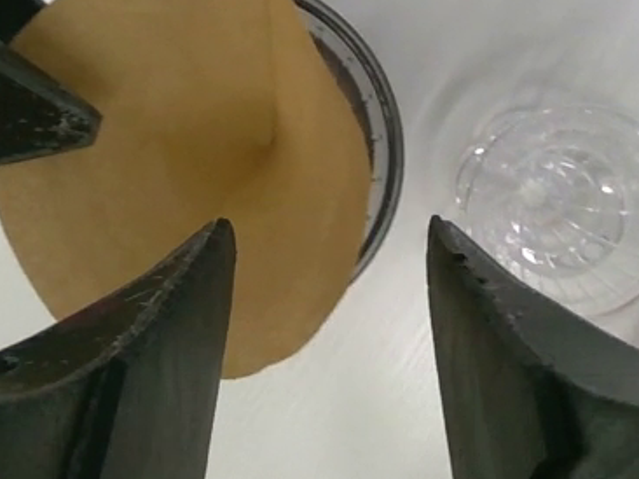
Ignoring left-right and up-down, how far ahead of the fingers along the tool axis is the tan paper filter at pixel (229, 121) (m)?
0.040 m.
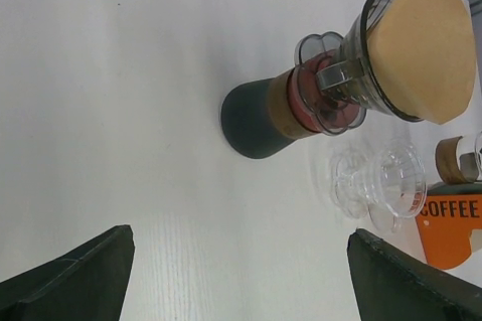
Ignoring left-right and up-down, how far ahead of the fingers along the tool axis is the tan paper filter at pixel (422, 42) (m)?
0.174 m.
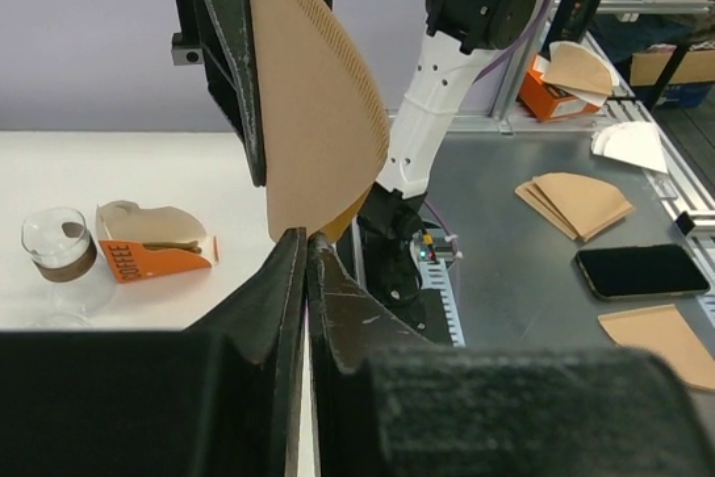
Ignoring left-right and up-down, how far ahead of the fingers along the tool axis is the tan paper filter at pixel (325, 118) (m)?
0.030 m.
